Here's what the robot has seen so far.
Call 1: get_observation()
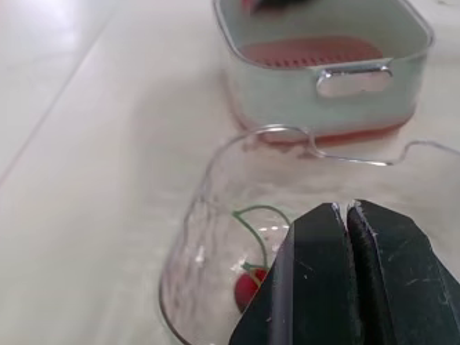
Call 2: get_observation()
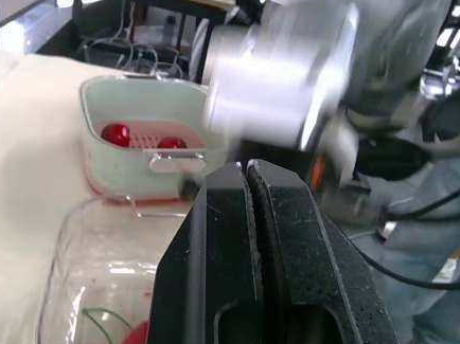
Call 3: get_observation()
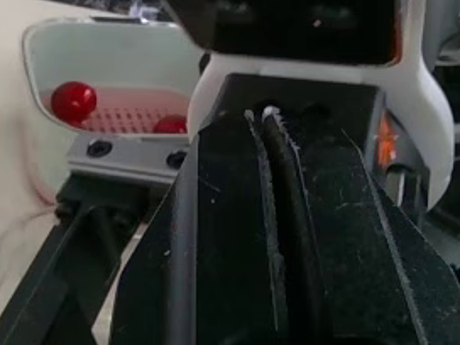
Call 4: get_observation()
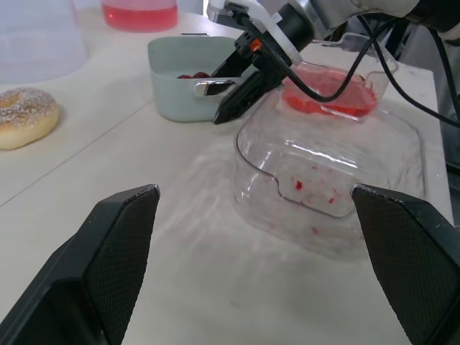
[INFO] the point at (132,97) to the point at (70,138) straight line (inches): 4.4
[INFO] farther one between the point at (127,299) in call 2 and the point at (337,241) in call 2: point at (127,299) in call 2
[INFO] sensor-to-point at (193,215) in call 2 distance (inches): 2.8
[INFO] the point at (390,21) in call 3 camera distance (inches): 4.1
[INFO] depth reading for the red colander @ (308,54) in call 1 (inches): 18.6
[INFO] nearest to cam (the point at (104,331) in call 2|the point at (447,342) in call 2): point at (104,331) in call 2
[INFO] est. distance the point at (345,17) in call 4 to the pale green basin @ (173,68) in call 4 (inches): 10.7
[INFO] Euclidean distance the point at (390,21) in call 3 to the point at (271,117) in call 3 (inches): 1.2
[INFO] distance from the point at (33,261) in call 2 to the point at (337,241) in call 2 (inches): 12.3
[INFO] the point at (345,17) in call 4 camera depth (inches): 10.9
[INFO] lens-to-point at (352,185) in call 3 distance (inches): 2.9
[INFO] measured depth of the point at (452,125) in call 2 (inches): 13.2
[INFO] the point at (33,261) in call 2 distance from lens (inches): 12.7
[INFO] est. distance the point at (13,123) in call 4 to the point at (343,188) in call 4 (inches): 14.1
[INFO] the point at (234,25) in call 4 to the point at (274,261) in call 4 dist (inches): 9.2
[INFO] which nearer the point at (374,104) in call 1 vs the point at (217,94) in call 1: point at (374,104) in call 1
